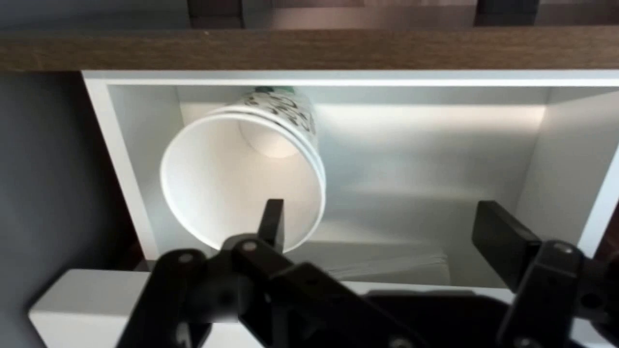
> Camera distance of the open drawer at 413,154? In centimetres, please. Reply in plain English.
About 30.6 centimeters from the camera.
> Camera distance of the white cups at 242,174? In centimetres, please. Reply in plain English.
About 26.4 centimeters from the camera.
> Camera distance of the point at 21,22? In centimetres, please. Reply in plain English.
About 21.6 centimeters from the camera.
> Camera distance of the point at 577,22? In centimetres, please. Reply in plain English.
About 16.4 centimeters from the camera.
> Camera distance of the point at 31,140? In centimetres, please. Reply in plain English.
About 22.3 centimeters from the camera.
> Camera distance of the point at 470,270? In centimetres, please. Reply in plain English.
About 35.7 centimeters from the camera.
> In terms of depth, which comes first from the camera: the point at 327,173 or the point at 434,30? Reply in plain English.
The closer one is the point at 434,30.
